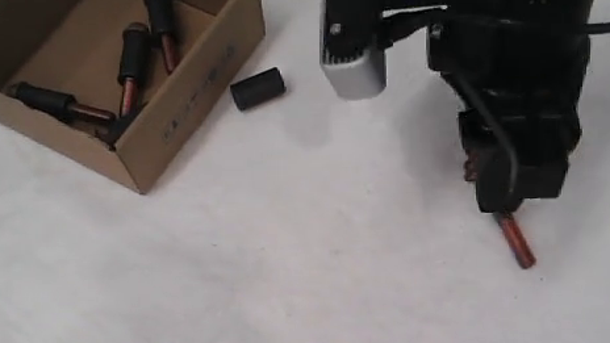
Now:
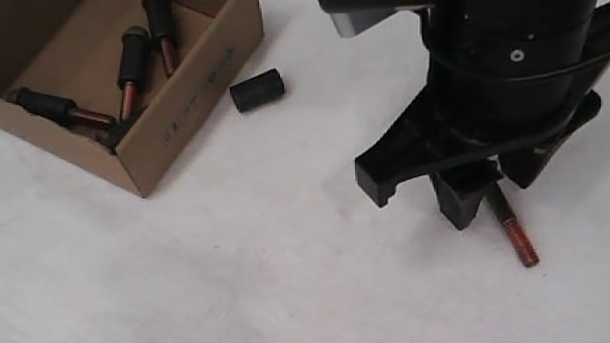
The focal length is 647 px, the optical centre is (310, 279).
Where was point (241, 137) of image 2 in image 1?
[241, 135]
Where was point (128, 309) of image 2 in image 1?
[125, 306]
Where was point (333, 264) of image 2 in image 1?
[331, 264]
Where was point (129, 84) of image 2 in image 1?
[129, 80]
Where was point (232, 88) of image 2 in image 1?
[232, 86]
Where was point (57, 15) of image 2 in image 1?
[57, 9]
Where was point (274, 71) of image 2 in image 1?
[274, 70]
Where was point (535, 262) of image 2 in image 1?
[532, 263]
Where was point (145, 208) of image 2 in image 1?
[143, 205]
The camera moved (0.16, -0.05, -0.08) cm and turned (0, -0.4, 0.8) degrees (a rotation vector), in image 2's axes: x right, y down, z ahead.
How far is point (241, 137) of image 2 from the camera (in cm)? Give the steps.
In image 1: (241, 135)
Lens distortion: small
With the camera's turn undone = (241, 135) rotated by (0, 0.4, -0.8) degrees = (244, 136)
Parallax in x = 244 - 241 = 3 px, too small to triangulate
Depth by eye ≈ 42.7 cm
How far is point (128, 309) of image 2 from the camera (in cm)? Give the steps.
In image 1: (125, 306)
Lens distortion: small
With the camera's turn undone = (125, 306) rotated by (0, 0.4, -0.8) degrees = (130, 308)
Parallax in x = 130 - 128 = 2 px, too small to triangulate
Depth by eye ≈ 38.6 cm
